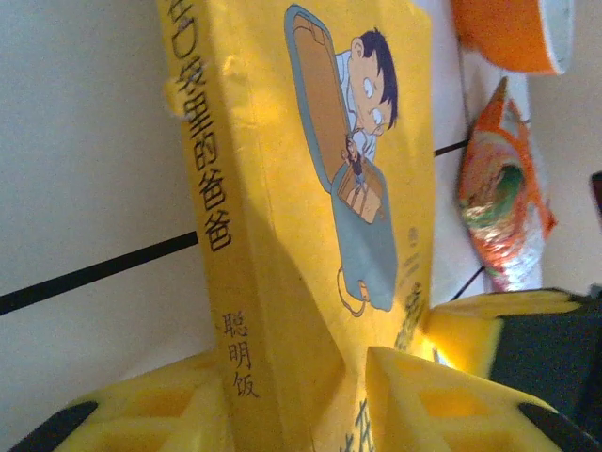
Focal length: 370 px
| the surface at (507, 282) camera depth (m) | 0.283 |
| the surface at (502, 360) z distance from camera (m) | 0.150 |
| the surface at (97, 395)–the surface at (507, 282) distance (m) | 0.292 |
